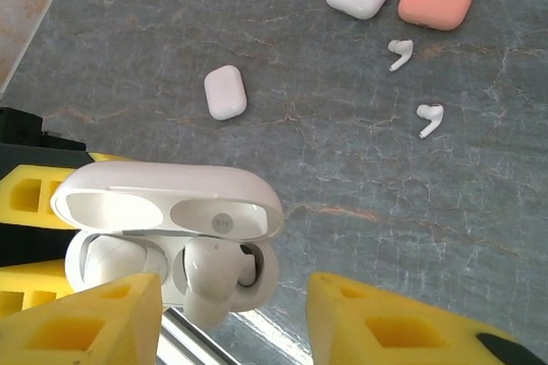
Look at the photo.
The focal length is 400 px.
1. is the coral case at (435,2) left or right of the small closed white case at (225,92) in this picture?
right
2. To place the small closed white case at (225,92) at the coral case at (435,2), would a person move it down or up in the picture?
up
